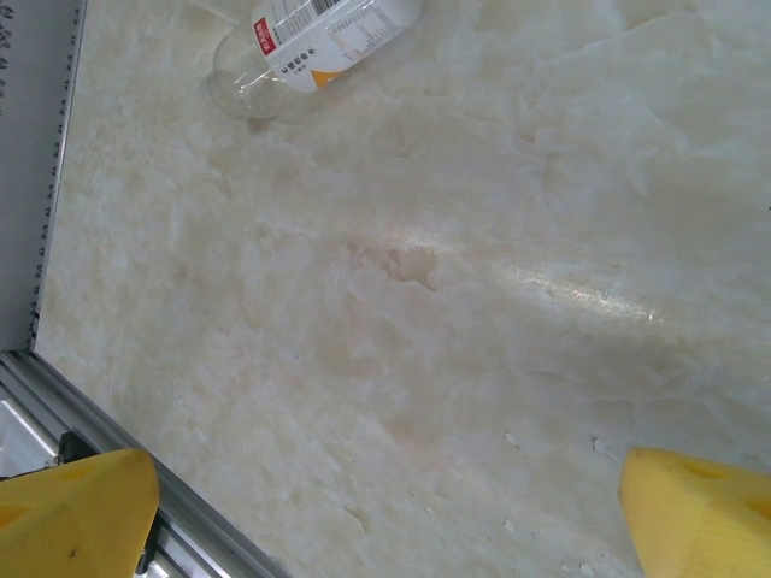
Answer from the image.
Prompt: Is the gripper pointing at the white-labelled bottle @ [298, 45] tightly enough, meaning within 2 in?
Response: No.

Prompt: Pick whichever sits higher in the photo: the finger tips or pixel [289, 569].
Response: The finger tips.

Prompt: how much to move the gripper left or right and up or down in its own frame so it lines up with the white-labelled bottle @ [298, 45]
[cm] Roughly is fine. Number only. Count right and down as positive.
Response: (-6, -9)

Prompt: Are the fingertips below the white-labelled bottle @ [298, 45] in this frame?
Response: Yes.

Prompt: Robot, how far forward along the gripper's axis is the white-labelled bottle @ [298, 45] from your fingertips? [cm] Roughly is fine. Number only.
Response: 28

